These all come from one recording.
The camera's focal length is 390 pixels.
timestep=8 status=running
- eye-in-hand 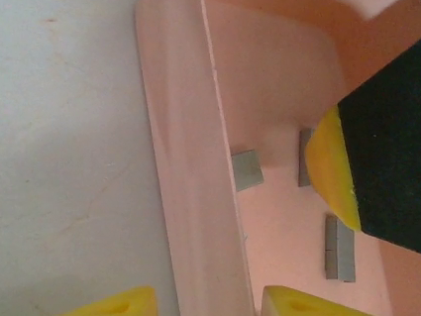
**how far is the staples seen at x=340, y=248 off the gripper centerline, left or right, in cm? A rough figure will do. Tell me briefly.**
About 6 cm to the right, I think.

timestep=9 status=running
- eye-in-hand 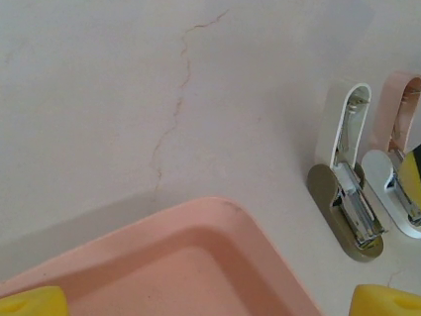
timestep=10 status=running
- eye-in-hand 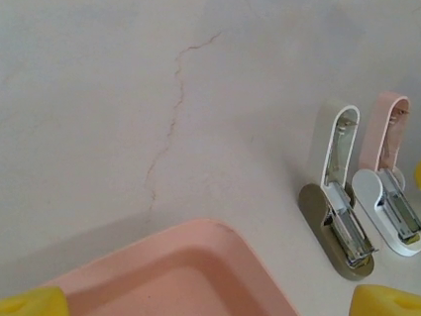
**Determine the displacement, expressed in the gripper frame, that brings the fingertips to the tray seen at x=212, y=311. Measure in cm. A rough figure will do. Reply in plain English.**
0 cm to the right, 9 cm down and 8 cm forward from the fingertips.

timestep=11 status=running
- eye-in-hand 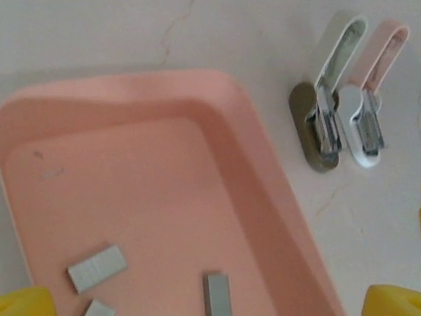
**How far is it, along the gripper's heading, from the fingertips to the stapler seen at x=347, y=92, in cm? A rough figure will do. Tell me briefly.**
Approx. 24 cm.

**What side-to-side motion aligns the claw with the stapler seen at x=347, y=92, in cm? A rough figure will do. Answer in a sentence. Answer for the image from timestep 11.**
My estimate is 11 cm to the right.

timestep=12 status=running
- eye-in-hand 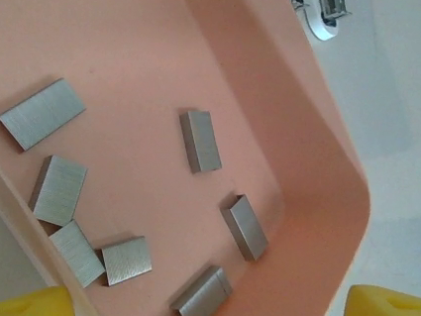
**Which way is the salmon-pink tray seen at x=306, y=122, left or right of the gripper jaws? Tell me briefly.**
Easy: right.

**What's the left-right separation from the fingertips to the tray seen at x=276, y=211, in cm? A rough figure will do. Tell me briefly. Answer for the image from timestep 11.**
Estimate: 4 cm to the right.

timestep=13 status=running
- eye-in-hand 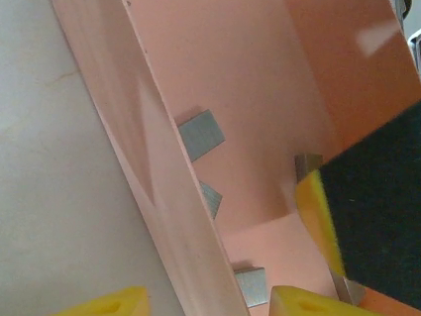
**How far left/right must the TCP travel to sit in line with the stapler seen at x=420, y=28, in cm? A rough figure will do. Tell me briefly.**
Roughly 14 cm to the right.

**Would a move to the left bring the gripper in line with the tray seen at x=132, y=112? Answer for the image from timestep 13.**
Yep

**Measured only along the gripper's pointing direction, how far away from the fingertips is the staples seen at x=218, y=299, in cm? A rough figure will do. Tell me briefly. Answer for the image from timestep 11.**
8 cm.

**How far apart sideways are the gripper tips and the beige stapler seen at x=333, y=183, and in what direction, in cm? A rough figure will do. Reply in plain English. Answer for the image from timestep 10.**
For the beige stapler seen at x=333, y=183: 8 cm to the right.

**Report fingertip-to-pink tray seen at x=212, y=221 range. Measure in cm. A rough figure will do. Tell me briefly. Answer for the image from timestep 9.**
About 11 cm from the pink tray seen at x=212, y=221.

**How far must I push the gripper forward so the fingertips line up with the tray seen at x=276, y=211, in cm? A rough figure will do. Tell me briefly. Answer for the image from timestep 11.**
Around 11 cm to go.

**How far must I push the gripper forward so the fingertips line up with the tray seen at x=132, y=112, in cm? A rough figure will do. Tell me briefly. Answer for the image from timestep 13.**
2 cm in the pointing direction.

